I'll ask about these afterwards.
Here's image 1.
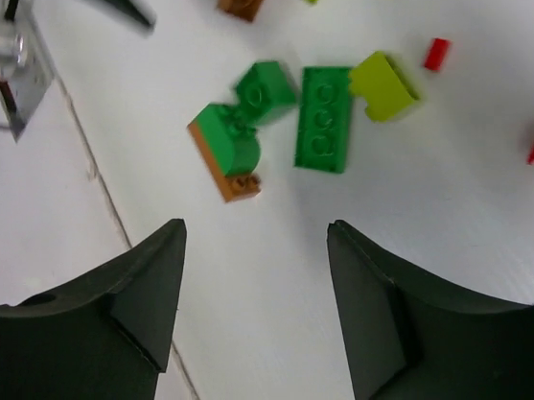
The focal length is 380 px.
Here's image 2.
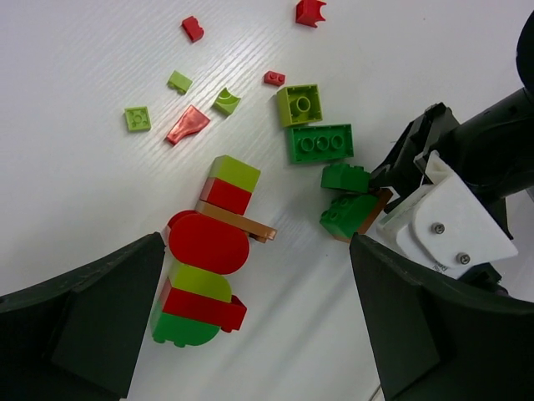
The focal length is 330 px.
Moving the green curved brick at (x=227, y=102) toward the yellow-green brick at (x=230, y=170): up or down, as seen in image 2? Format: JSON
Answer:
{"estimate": "down"}
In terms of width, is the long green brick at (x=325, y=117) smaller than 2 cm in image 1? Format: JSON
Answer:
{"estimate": false}
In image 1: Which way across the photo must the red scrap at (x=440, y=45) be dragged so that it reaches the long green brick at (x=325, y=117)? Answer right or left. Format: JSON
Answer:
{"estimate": "left"}
